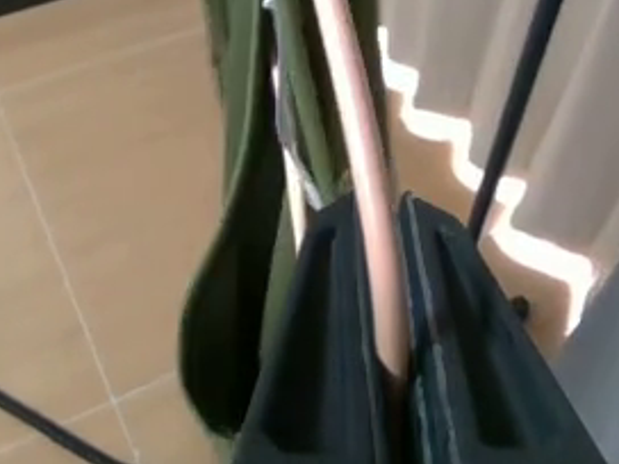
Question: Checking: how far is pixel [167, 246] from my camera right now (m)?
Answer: 1.292 m

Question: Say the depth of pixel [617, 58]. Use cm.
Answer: 82.7 cm

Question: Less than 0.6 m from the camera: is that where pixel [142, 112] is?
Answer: no

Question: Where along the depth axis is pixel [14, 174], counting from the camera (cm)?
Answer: 141.2 cm

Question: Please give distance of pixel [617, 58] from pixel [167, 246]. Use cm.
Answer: 78.8 cm

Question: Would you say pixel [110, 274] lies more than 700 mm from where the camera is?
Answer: yes

